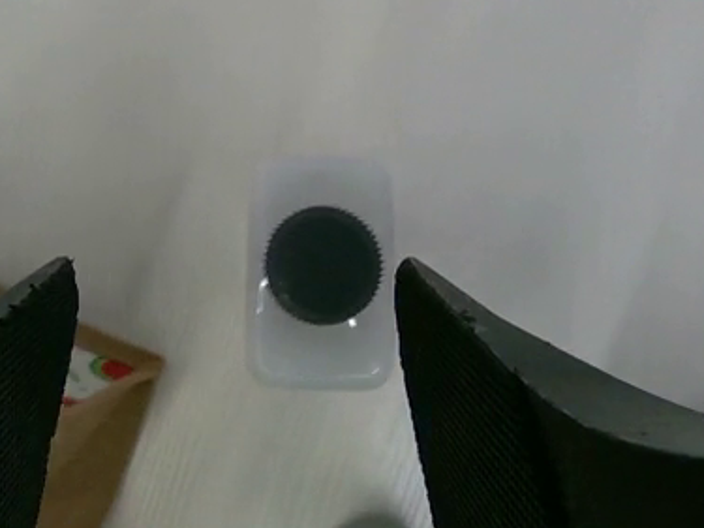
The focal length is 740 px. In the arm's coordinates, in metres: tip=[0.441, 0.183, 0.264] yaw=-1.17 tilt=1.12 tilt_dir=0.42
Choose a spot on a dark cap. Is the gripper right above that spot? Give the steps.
Dark cap: pixel (323, 269)
Where the gripper would land: (245, 301)
Error right in the image ≈ 0.023 m
Error up in the image ≈ 0.008 m
Image right, in the arm's axes = (cos(yaw), sin(yaw)) = (cos(-1.17), sin(-1.17)) = (0.390, -0.921)
Image up, in the arm's axes = (-sin(yaw), cos(yaw)) = (0.921, 0.390)
Move = error right × image right + error up × image up = 0.023 × (0.390, -0.921) + 0.008 × (0.921, 0.390) = (0.016, -0.018) m
New position = tip + move = (0.441, 0.183) + (0.016, -0.018) = (0.457, 0.165) m
Distance to move = √(0.016² + (-0.018)²) = 0.024 m
Lined up (within 0.02 m)? 0.024 ≥ 0.02, so no
